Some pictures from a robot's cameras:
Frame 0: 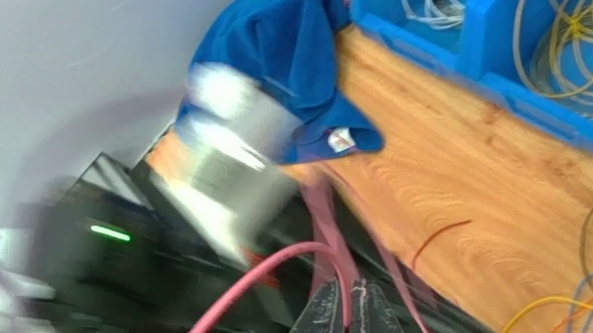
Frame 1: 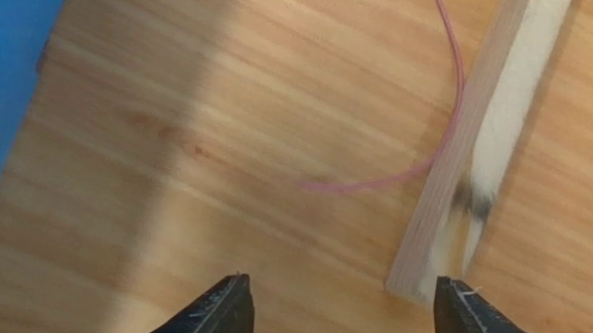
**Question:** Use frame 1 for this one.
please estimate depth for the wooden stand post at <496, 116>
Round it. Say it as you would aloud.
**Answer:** Seventeen centimetres

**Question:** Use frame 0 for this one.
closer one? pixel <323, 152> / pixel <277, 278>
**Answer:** Pixel <277, 278>

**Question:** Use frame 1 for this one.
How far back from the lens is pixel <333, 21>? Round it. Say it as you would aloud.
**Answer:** Nineteen centimetres

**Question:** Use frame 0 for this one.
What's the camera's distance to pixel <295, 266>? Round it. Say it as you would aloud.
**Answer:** Thirty centimetres

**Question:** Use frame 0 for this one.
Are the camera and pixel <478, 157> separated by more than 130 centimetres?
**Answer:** No

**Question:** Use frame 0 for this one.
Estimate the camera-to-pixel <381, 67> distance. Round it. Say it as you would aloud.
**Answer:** Seventy centimetres

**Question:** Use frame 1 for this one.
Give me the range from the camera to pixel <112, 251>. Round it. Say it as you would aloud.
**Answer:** Seventeen centimetres

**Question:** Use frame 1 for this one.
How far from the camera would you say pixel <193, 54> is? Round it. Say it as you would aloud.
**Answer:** Eighteen centimetres

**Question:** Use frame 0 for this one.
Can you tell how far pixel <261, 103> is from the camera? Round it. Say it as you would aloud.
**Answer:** Twenty-nine centimetres

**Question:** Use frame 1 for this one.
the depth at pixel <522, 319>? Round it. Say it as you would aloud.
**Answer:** Nineteen centimetres

